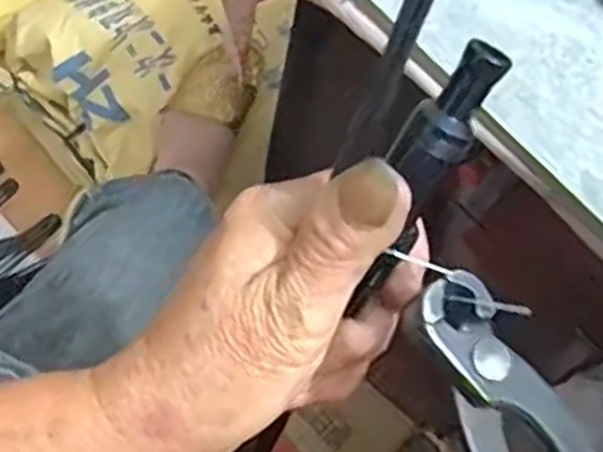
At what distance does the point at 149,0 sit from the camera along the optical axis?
40.33 inches

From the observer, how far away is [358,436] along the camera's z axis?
1077mm

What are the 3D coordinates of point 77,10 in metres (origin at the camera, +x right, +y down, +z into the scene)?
(-0.285, -0.272, 1.013)

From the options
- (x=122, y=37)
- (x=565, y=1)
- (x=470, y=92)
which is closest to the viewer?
(x=470, y=92)

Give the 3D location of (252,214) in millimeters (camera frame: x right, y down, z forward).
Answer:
(-15, -3, 239)

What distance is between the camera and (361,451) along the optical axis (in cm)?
106.4

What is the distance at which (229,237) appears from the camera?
0.238 meters

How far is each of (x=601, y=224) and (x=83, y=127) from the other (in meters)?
0.788

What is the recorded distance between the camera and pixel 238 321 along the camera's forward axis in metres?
0.226

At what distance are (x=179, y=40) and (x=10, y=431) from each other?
826mm

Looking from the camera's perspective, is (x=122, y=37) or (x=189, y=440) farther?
(x=122, y=37)

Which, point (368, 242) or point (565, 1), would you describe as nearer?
point (368, 242)

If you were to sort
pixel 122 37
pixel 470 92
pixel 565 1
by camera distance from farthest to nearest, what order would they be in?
pixel 122 37
pixel 565 1
pixel 470 92

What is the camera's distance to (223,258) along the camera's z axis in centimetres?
23.5

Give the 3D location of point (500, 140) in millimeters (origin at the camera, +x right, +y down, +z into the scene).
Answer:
(93, -40, 376)

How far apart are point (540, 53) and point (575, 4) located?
3.7 centimetres

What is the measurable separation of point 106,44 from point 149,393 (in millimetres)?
828

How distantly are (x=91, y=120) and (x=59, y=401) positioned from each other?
81.9 cm

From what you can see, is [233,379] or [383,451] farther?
[383,451]

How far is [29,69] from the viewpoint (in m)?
1.069

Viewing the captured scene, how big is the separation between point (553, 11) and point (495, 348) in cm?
24.8

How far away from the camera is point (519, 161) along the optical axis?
37.8 centimetres

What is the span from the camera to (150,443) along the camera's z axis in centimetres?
23.2
